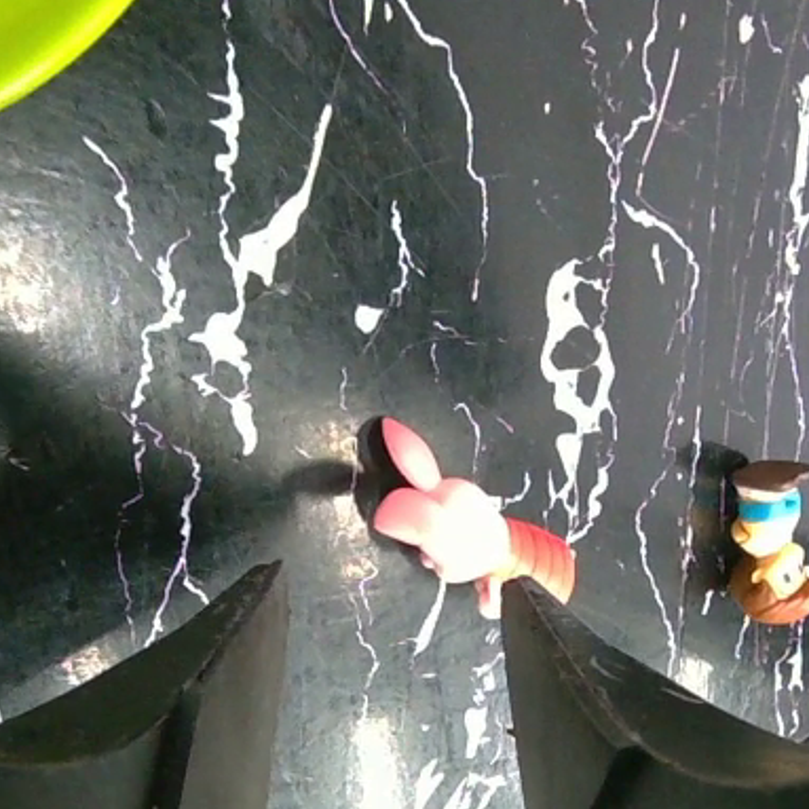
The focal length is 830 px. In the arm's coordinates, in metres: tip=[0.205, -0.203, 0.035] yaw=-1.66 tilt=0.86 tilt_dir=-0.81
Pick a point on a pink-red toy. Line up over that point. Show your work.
Pink-red toy: pixel (440, 516)
Spot straight below the gripper: (319, 549)
Error right in the picture ≈ 0.019 m
Error up in the picture ≈ 0.008 m
Picture right, in the arm's axes = (cos(yaw), sin(yaw)) = (cos(-1.66), sin(-1.66)) = (-0.089, -0.996)
Picture up, in the arm's axes = (-sin(yaw), cos(yaw)) = (0.996, -0.089)
Move = error right * picture right + error up * picture up = 0.019 * (-0.089, -0.996) + 0.008 * (0.996, -0.089) = (0.006, -0.020) m
Goal = tip + move = (0.205, -0.203) + (0.006, -0.020) = (0.211, -0.223) m
Distance to move = sqrt(0.006^2 + (-0.020)^2) = 0.021 m
Already lined up (within 0.02 m)? 0.021 >= 0.02, so no
